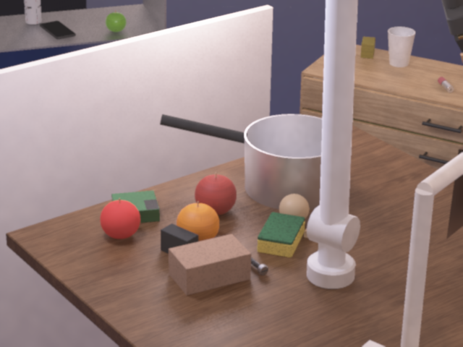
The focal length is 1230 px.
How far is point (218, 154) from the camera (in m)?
2.951
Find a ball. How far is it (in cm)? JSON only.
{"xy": [294, 205], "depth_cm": 230.2}
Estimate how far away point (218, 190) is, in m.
2.318
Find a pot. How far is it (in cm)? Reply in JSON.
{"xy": [268, 168], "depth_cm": 235.5}
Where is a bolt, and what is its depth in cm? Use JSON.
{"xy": [260, 267], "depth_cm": 216.3}
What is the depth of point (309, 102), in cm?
361.7
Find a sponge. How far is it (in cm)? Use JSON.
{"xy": [281, 234], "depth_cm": 223.4}
